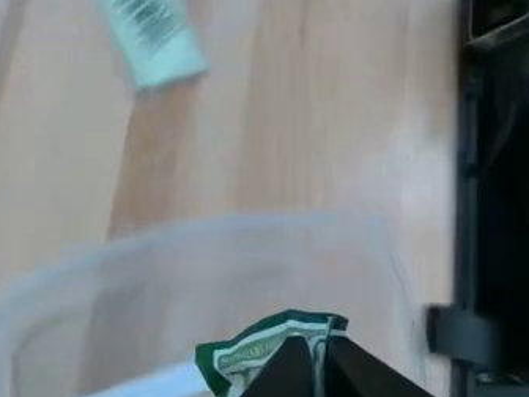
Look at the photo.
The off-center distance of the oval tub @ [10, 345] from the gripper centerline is 3.6 in left.
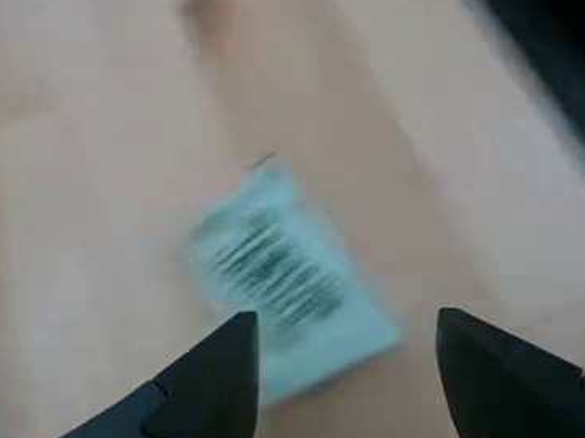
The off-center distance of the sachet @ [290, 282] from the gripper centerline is 0.5 in left.
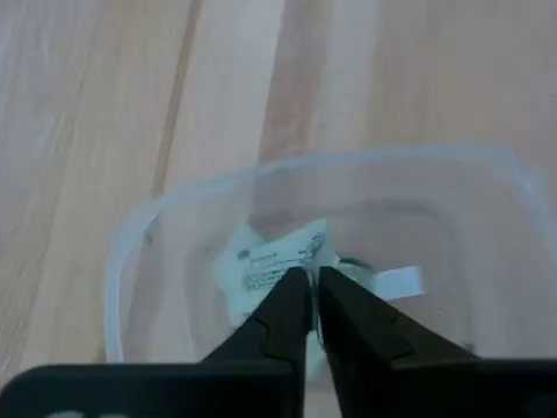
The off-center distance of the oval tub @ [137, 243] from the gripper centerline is 3.0 in left.
